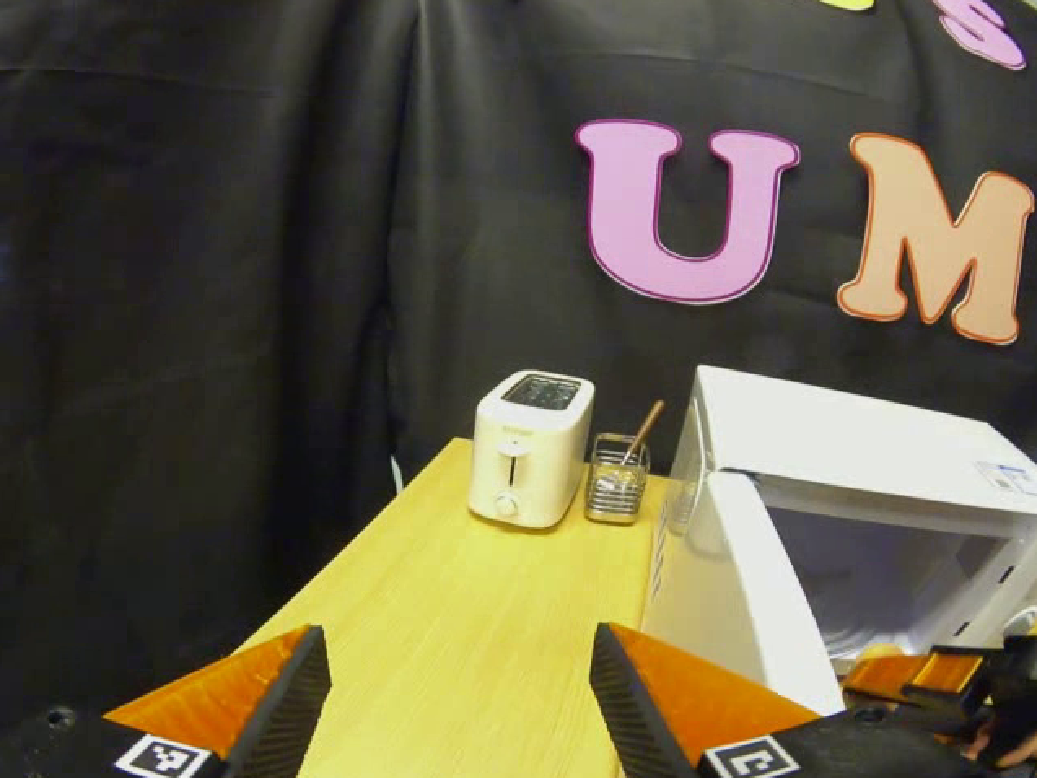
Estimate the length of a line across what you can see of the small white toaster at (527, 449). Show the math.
Actual size ≈ 12.7 cm
Edge pixels: (472, 440), (581, 458)
Apparent size = √((581 − 472)² + (458 − 440)²) = 110 px
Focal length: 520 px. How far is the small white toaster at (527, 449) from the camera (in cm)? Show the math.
Depth = focal length × actual size / apparent size = 520 × 12.7 / 110 = 60.0 cm
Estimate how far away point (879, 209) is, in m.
0.499
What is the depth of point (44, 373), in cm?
34.6
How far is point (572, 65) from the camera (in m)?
0.650
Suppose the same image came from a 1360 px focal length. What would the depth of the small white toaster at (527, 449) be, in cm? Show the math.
Depth = focal length × actual size / apparent size = 1360 × 12.7 / 110 = 157.0 cm
